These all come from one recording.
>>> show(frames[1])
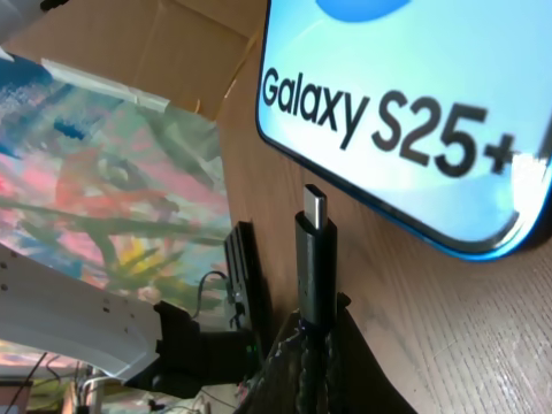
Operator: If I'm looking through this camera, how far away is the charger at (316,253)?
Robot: approximately 8.0 centimetres
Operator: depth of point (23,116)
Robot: approximately 80.6 centimetres
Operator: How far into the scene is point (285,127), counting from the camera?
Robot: approximately 8.2 centimetres
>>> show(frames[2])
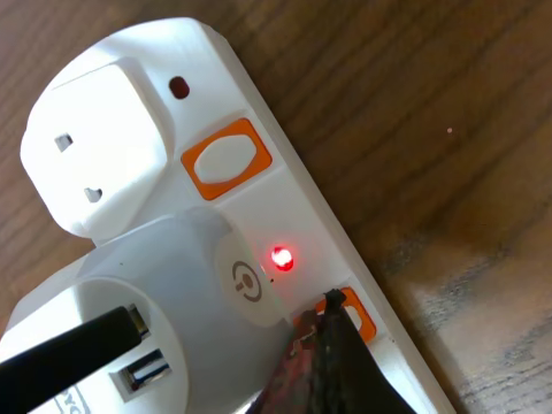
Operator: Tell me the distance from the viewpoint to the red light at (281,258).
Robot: approximately 10.4 centimetres
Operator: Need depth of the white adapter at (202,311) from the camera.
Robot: approximately 7.5 centimetres
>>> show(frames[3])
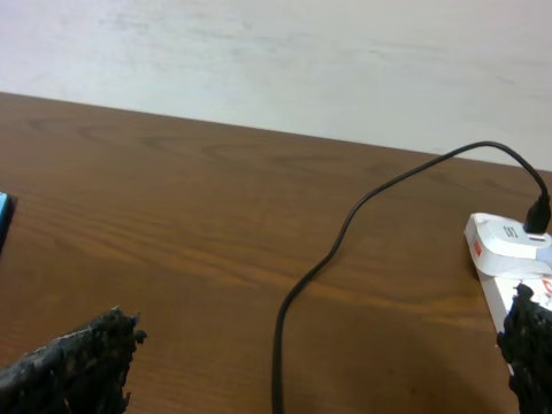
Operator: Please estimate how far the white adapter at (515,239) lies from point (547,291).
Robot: approximately 4.7 centimetres
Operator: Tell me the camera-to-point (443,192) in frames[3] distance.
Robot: approximately 46.8 centimetres
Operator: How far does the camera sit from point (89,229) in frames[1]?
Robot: approximately 110.9 centimetres
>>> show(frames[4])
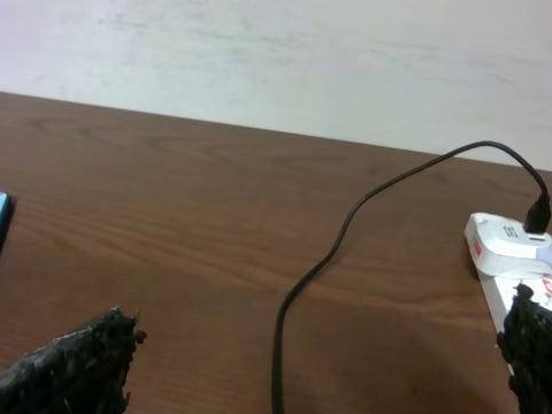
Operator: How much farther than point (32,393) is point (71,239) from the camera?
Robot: approximately 31.1 centimetres
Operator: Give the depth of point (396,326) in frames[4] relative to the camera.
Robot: approximately 29.1 centimetres
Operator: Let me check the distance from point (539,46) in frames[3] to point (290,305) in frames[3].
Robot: approximately 48.0 centimetres
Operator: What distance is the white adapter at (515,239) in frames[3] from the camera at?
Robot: approximately 29.9 centimetres
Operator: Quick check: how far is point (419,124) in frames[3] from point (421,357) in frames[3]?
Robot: approximately 39.7 centimetres
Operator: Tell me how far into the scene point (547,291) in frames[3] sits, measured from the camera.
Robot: approximately 28.3 centimetres
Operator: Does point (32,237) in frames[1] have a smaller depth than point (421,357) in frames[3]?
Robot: no
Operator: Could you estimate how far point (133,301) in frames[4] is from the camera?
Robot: approximately 31.3 centimetres
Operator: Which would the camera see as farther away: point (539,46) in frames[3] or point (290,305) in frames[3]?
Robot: point (539,46) in frames[3]
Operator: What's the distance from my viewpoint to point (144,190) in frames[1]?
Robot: approximately 102.7 centimetres
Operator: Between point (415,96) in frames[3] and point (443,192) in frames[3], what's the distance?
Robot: approximately 16.6 centimetres
